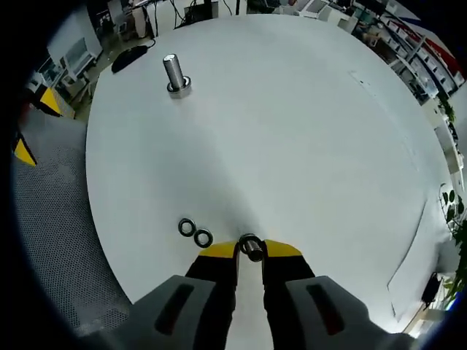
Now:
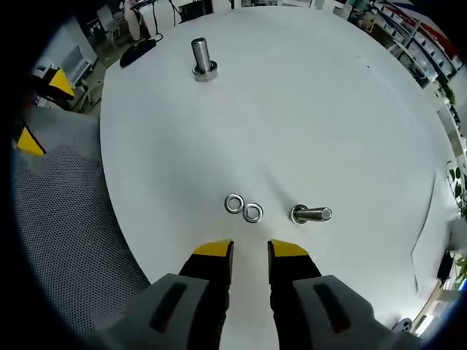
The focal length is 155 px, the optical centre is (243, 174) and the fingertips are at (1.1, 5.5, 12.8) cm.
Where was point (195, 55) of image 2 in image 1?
[167, 72]
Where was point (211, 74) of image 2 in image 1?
[185, 91]
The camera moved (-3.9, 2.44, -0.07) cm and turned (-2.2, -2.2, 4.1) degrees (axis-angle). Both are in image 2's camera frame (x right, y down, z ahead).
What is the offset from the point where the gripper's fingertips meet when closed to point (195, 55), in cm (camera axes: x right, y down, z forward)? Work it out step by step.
In image 1: (167, 72)
Lens distortion: too large to triangulate
Depth by eye ≈ 15.3 cm
Right of the camera ≈ -6.4 cm
Down from the camera ≈ -15.7 cm
From the fingertips = (right, down, depth) - fingertips = (-6.4, -15.7, 15.3) - (1.1, 5.5, 12.8) = (-7.5, -21.2, 2.5) cm
If I closed now, would that point be between the fingertips? no
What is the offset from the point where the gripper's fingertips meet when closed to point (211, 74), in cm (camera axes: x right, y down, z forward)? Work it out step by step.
In image 1: (185, 91)
Lens distortion: too large to triangulate
Depth by eye ≈ 18.6 cm
Right of the camera ≈ -4.6 cm
Down from the camera ≈ -14.3 cm
From the fingertips = (right, down, depth) - fingertips = (-4.6, -14.3, 18.6) - (1.1, 5.5, 12.8) = (-5.7, -19.8, 5.8) cm
If I closed now, would that point be between the fingertips? no
